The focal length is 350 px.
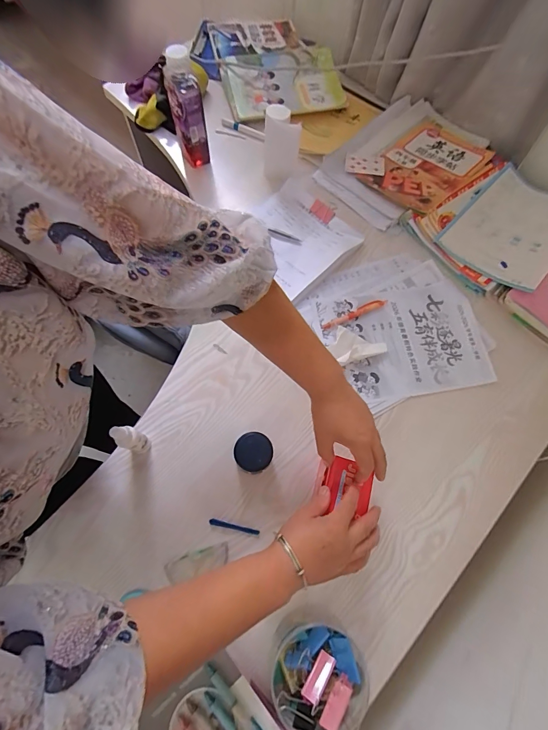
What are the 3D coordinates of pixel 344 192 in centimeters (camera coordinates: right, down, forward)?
(15.4, -37.6, 76.3)

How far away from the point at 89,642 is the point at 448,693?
0.490 metres

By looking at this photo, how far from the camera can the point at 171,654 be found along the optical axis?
29.6 centimetres

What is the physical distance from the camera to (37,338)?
28.6 centimetres

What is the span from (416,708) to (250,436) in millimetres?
450

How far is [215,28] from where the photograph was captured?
90.8cm

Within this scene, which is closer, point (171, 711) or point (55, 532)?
point (171, 711)

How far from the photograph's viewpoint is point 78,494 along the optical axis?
1.713 ft

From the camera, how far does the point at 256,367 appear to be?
61.7 centimetres

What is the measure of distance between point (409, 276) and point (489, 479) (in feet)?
1.291

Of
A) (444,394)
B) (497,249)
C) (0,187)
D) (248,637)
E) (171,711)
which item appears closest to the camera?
(0,187)

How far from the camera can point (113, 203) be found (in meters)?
0.259

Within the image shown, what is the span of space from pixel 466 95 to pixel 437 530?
0.894 m

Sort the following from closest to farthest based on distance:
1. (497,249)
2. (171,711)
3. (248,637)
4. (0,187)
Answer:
(0,187) < (171,711) < (248,637) < (497,249)

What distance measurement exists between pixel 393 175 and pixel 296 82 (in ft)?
1.102

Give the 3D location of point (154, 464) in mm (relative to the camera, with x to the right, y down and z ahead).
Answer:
(-188, 156, 551)

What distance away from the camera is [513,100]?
715 mm

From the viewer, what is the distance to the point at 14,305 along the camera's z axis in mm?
255

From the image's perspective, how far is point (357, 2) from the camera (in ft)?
2.447

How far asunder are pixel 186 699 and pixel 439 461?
1.566ft

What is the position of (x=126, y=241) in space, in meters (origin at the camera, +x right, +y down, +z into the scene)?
(-0.116, -0.097, 0.276)

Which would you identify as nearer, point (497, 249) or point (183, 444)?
point (183, 444)

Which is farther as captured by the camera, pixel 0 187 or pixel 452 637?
pixel 452 637
